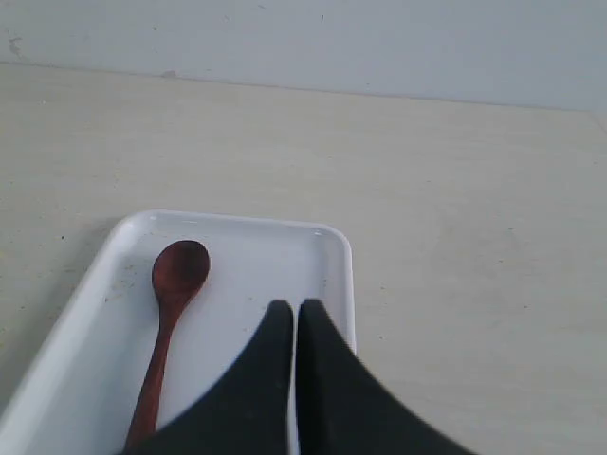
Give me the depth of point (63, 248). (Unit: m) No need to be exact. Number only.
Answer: 0.39
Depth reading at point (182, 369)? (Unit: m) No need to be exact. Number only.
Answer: 0.31
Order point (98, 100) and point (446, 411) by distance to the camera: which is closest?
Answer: point (446, 411)
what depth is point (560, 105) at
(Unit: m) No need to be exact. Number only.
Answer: 0.71
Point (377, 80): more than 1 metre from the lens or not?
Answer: no
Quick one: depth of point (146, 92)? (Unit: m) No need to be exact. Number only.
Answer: 0.65
